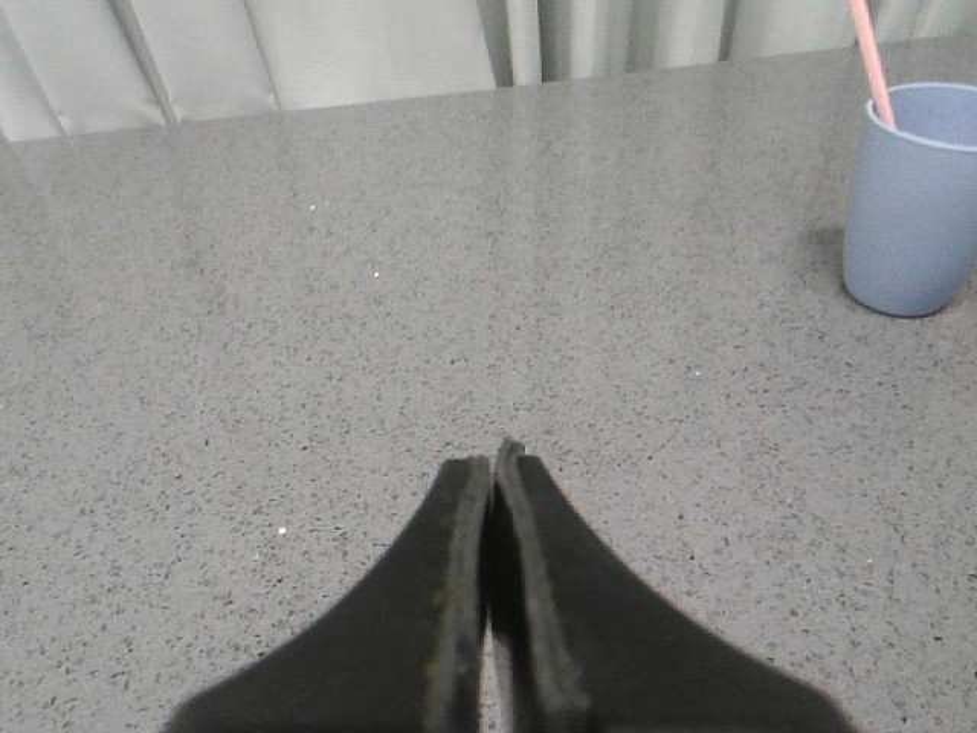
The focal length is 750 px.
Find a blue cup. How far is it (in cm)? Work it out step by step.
Pixel: (910, 228)
Edges: (909, 84), (909, 315)
Apparent size = 315 - 84 = 231 px
Actual size ≈ 11.9 cm
Distance from the camera = focal length * actual size / apparent size = 750 * 11.9 / 231 = 38.6 cm
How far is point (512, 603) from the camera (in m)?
0.088
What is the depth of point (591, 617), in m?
0.071
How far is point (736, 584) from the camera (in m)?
0.290
